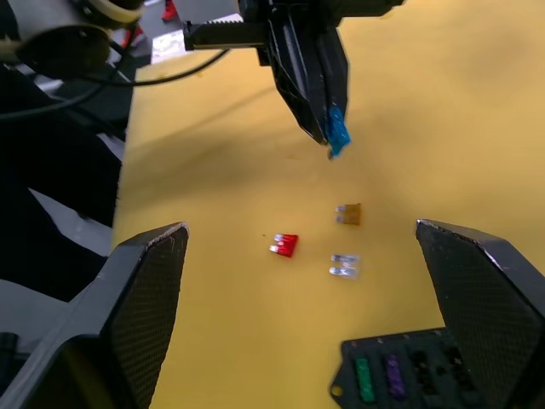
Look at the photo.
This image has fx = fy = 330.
Comparing how far pixel (298, 18) and pixel (101, 29) are from the camera, the nearer is pixel (298, 18).
Comparing how far pixel (73, 33) and pixel (472, 346) are from the camera, the nearer is pixel (472, 346).
Comparing how far pixel (327, 262) and pixel (477, 306) are from the camera, the nearer is pixel (477, 306).
